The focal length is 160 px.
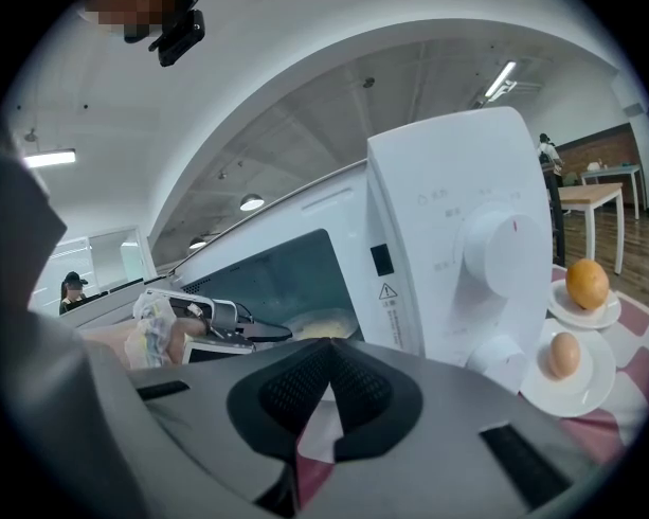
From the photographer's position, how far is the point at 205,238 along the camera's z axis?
4.55m

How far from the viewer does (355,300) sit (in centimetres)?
12.0

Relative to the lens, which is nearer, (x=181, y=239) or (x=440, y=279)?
(x=440, y=279)

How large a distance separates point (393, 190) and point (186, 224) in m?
5.75

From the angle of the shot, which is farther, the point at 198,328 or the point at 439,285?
the point at 198,328

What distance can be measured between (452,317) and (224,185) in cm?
459.7

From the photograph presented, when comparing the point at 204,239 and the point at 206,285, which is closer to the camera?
the point at 206,285

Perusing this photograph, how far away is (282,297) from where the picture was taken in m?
0.47

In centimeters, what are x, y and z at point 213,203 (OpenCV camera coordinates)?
(-304.2, -150.2, 375.3)

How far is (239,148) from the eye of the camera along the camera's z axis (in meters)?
2.61

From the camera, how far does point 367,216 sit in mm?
103

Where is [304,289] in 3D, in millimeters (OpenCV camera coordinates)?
(-57, 86, 449)

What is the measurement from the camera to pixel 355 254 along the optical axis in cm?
11.2

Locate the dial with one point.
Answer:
(500, 250)

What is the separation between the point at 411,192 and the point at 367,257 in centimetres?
5.5

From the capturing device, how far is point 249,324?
16.9 cm

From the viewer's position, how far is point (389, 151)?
63 millimetres

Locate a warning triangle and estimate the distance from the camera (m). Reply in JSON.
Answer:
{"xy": [388, 292], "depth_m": 0.109}

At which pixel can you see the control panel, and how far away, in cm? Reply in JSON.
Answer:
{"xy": [457, 198], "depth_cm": 5.7}

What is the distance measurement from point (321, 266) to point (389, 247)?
31.9cm
